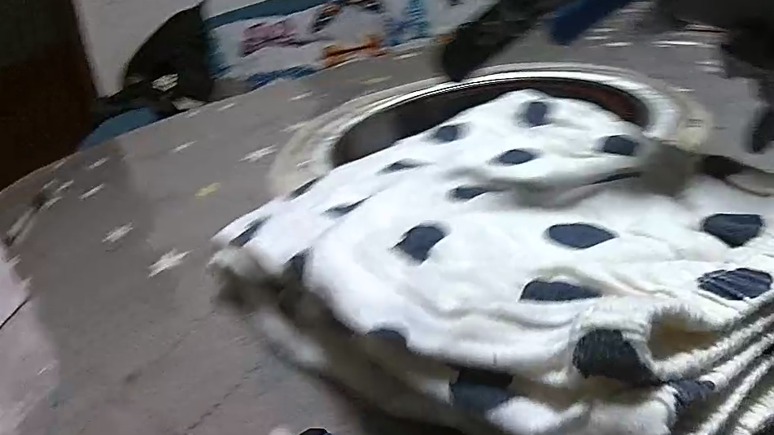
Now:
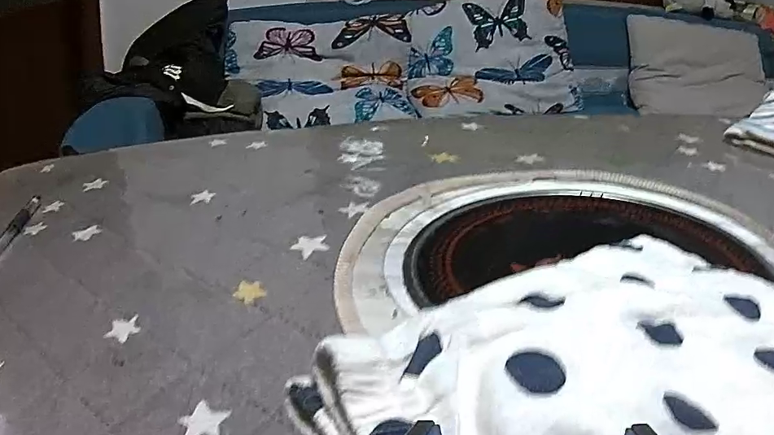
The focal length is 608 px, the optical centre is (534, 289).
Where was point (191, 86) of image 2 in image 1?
[183, 91]
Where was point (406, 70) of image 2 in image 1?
[385, 39]
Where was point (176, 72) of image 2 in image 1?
[167, 83]
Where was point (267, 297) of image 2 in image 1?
[219, 190]
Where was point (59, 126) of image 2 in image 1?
hidden
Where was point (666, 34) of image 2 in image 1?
out of view
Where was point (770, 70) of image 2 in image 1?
out of view
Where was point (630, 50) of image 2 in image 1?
out of view
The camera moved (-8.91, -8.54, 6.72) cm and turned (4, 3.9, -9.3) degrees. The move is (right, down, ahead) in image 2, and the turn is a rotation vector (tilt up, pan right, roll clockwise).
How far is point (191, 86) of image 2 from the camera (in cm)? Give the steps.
Same point in image 1: (183, 91)
Lens distortion: too large to triangulate
Estimated depth ≈ 137.6 cm
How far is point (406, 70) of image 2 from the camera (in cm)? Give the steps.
Same point in image 1: (385, 39)
Lens distortion: too large to triangulate
Estimated depth ≈ 184.7 cm
